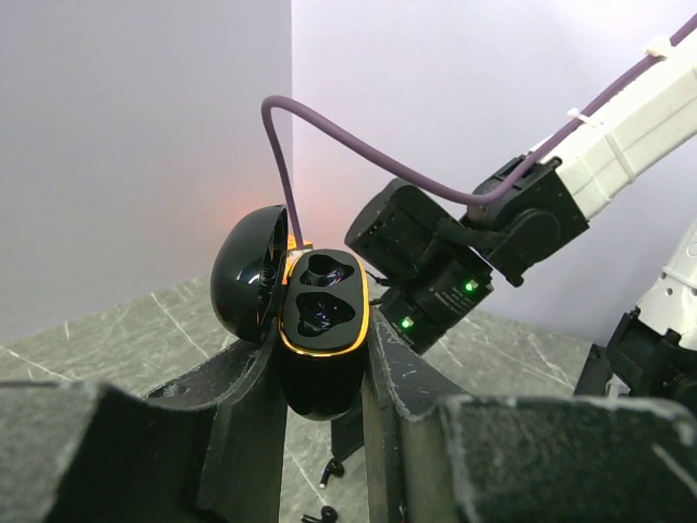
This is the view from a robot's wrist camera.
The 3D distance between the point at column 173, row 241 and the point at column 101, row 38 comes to 352 millimetres.
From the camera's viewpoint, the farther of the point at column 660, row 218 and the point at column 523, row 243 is the point at column 660, row 218.
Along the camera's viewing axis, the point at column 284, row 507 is 72 millimetres out.
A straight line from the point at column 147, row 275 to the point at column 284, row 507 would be 812 millimetres long.
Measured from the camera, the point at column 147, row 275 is 797 millimetres away.
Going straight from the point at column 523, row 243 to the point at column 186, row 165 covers 681 millimetres.
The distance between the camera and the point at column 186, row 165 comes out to 802 millimetres.
